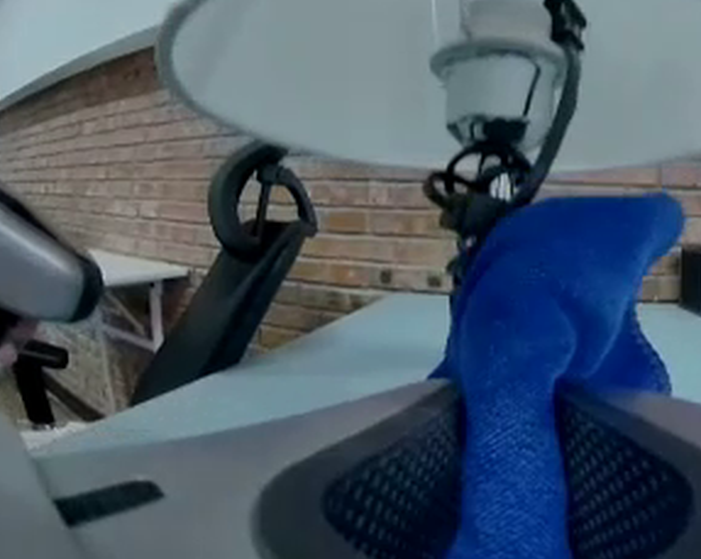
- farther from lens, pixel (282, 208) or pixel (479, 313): Pixel (282, 208).
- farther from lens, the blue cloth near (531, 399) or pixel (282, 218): Pixel (282, 218).
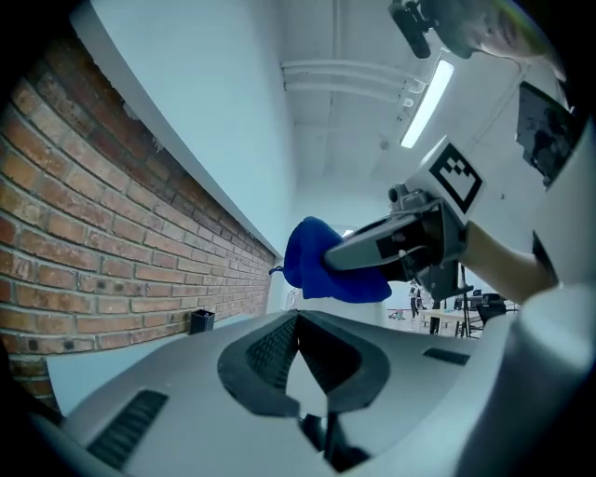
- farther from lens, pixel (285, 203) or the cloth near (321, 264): Pixel (285, 203).
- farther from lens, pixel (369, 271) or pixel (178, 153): Pixel (178, 153).
